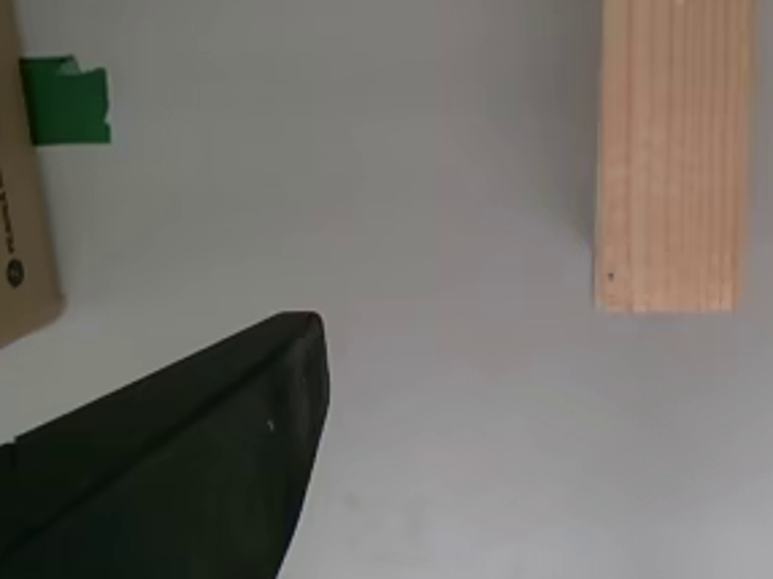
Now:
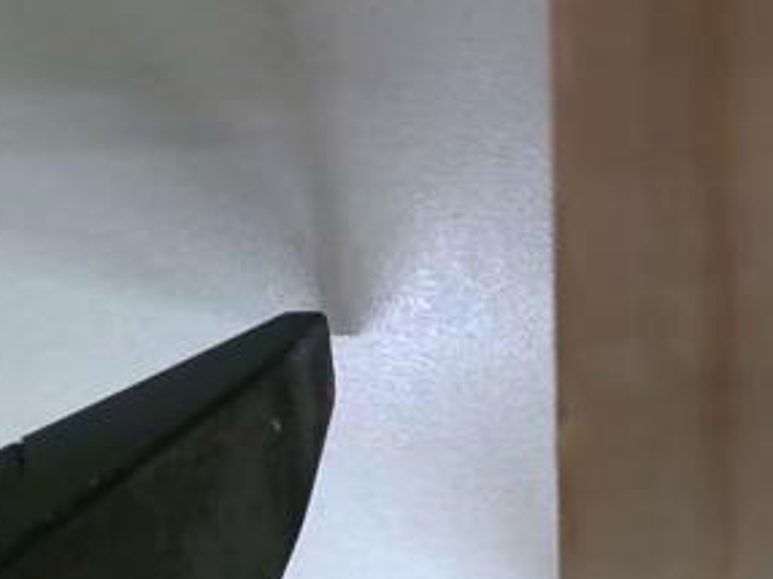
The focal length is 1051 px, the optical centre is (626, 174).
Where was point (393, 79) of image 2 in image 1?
out of view
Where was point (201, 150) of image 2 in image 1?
[470, 24]
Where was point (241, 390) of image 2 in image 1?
on the gripper
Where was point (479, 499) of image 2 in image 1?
[557, 179]
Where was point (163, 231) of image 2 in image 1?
[451, 56]
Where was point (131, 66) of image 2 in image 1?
out of view
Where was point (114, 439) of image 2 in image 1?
on the gripper
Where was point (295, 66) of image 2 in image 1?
out of view
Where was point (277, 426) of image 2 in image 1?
on the gripper
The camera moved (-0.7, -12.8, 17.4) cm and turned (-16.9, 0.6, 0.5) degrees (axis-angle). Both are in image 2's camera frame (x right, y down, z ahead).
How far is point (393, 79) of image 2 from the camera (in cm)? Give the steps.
Match in image 1: out of view, so can't triangulate
Estimated depth ~ 10.2 cm
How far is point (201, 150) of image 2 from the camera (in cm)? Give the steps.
Match in image 1: (470, 24)
Lens distortion: small
Corrected for the turn = (470, 24) rotated by (16.9, -0.6, -0.5) degrees = (441, -316)
Shift in y = -316 - 150 = -466 px
Pixels from centre = -316 - 174 = -490 px
Depth = (focal length * move down - pixels from centre * move ahead) / shift = (1051 * (-12.8) - (-490) * 17.4) / (-466) = (-13452.8 - (-8526)) / (-466) = -4926.8 / (-466) = 10.6 cm
